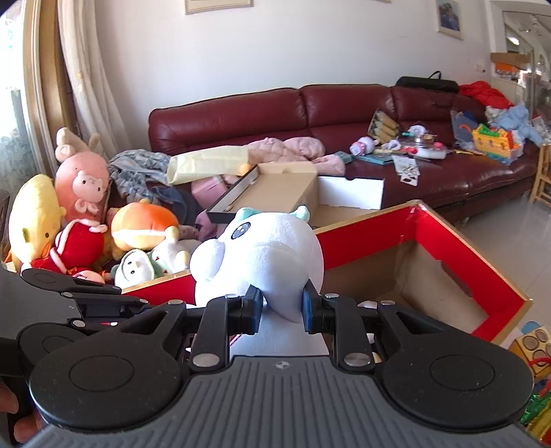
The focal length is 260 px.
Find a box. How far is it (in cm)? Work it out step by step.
Position in the image: (272, 187)
Opposite edges: (227, 191), (382, 197)
Apparent span = √((382 - 227)² + (197 - 191)²) = 155 px
True span ≈ 45.7 cm
Depth = focal length × true span / apparent span = 260 × 45.7 / 155 = 76.7 cm
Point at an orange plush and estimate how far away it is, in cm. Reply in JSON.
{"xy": [138, 226], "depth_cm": 55.5}
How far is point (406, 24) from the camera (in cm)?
138.7
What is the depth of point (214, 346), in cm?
6.2
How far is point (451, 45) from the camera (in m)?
1.534
